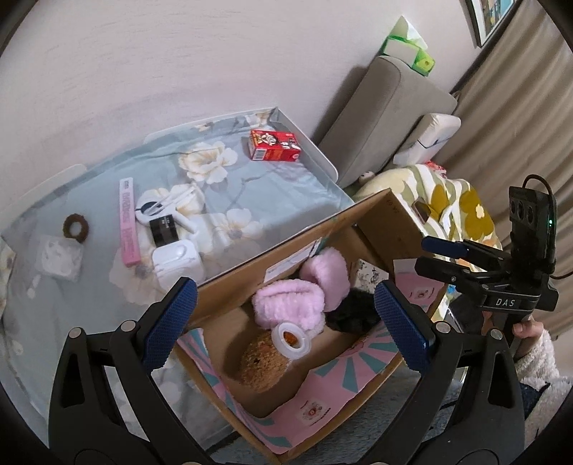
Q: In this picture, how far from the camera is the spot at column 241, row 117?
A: Approximately 14.3 inches.
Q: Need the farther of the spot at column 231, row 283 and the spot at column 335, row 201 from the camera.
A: The spot at column 335, row 201 is deeper.
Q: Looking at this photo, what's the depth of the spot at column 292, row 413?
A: Its depth is about 7.0 inches.
